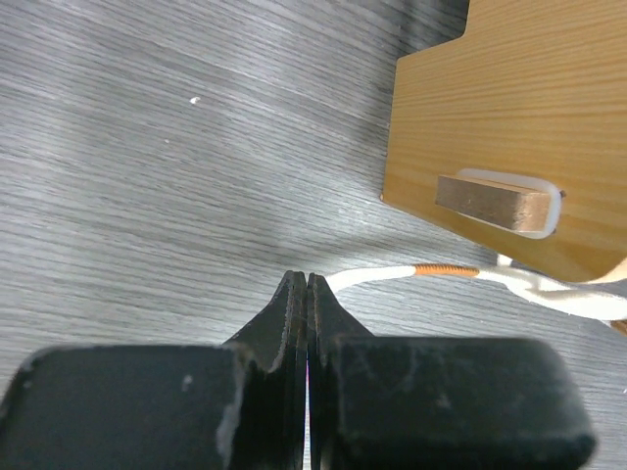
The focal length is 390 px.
<question>Tell me how far into the scene the spot at pixel column 119, row 231 sits, measured from the camera.</question>
<answer>14.9 cm</answer>
<question>Distance of the spot at pixel column 506, row 94 relative to the spot at pixel column 390, row 197?</question>
<answer>7.1 cm</answer>
<question>Find the difference in distance from the camera, the spot at pixel column 383, row 264 versus the spot at pixel column 101, row 396.</question>
<answer>15.4 cm</answer>
<question>At what distance from the camera does the spot at pixel column 506, row 94 appear?</question>
<answer>10.2 cm</answer>
<question>Less than 8 cm from the camera: is that where the spot at pixel column 123, row 211 is? (yes/no)</question>
<answer>no</answer>
<question>If you stretched a string from the spot at pixel column 383, row 264 straight to the spot at pixel column 123, row 211, how long would it be?</question>
<answer>11.6 cm</answer>
<question>How far does the spot at pixel column 469, row 340 lie from the point of view of this shot?</question>
<answer>3.5 cm</answer>
<question>please estimate depth for the spot at pixel column 390, row 197</question>
<answer>16.7 cm</answer>
